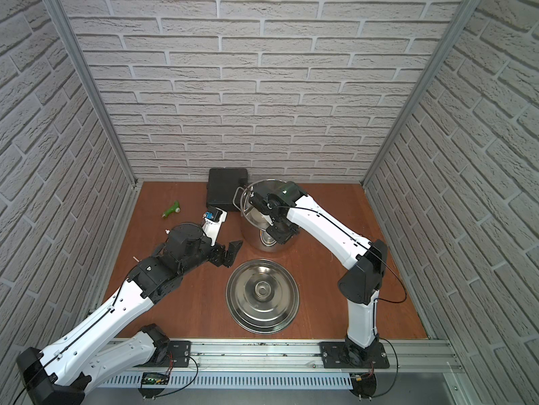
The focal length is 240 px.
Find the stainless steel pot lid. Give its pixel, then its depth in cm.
(263, 295), 85.8 cm
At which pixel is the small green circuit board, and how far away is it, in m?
(146, 377), 0.737 m
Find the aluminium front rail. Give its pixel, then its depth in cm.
(222, 356), 76.6 cm
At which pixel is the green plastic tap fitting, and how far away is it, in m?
(175, 207), 1.093 m
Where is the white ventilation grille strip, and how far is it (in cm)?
(121, 380), 71.6 cm
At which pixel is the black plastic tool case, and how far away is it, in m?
(222, 183), 1.160 m
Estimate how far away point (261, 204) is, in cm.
66.5
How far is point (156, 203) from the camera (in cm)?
114.9
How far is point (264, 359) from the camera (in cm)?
75.0
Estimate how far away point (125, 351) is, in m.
0.57
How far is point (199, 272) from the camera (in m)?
0.93
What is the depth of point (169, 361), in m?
0.74
